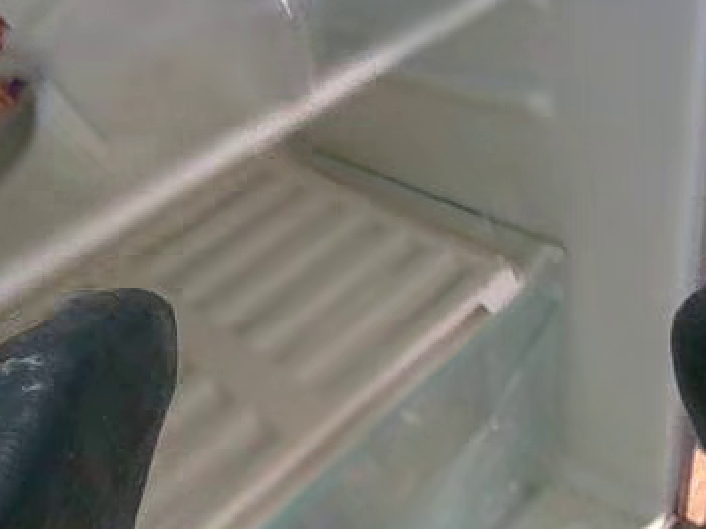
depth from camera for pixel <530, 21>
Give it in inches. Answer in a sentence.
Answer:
From where the picture was taken, pixel <530, 21> is about 16.4 inches away.
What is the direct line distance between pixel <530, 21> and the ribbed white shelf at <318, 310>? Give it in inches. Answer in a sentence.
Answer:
Measured point to point, pixel <530, 21> and the ribbed white shelf at <318, 310> are 7.5 inches apart.
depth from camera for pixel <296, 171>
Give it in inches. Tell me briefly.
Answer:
Pixel <296, 171> is at a depth of 23.0 inches.
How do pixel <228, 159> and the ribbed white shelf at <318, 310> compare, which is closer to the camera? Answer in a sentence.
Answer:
The nearer to the camera, of pixel <228, 159> and the ribbed white shelf at <318, 310>, is pixel <228, 159>.
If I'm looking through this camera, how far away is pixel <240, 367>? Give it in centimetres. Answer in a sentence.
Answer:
From where the picture was taken, pixel <240, 367> is about 44.1 centimetres away.
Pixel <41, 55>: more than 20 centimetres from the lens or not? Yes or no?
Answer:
yes
